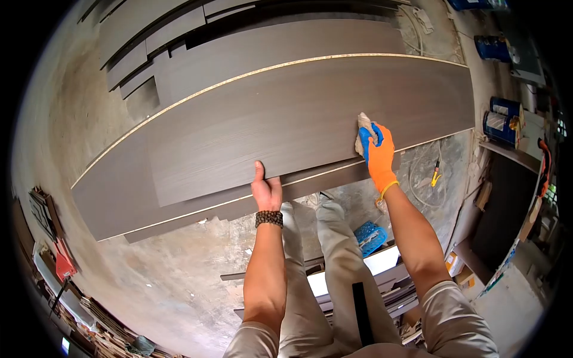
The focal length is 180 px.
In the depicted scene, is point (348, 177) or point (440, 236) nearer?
point (348, 177)

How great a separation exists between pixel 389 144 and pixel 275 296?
0.446 meters

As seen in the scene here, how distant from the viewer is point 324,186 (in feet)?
2.302

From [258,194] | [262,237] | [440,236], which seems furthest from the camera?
[440,236]

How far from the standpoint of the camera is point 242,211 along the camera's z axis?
0.706 metres

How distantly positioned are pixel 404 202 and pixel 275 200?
0.315 m

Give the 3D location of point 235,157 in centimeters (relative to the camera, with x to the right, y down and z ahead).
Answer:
(-15.9, -7.2, 49.6)

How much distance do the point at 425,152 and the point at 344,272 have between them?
1.014 meters

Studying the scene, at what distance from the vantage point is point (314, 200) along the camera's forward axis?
90.9 cm

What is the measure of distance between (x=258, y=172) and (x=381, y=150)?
12.94 inches

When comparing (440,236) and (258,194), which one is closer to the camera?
(258,194)

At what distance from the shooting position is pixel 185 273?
1107 millimetres

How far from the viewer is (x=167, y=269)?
1.055 m

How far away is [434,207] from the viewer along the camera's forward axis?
1.224 m

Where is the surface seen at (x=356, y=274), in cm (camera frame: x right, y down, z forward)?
(18.8, 26.8, 47.0)

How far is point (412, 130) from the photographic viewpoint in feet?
2.094

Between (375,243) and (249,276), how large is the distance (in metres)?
1.034

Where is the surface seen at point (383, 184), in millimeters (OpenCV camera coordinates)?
(231, 2, 423)

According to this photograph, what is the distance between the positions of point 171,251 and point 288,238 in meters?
0.876

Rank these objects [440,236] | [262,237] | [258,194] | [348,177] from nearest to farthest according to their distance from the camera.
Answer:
[262,237] < [258,194] < [348,177] < [440,236]

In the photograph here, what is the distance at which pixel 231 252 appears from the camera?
105.6 cm

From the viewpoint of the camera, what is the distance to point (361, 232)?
1.098 metres
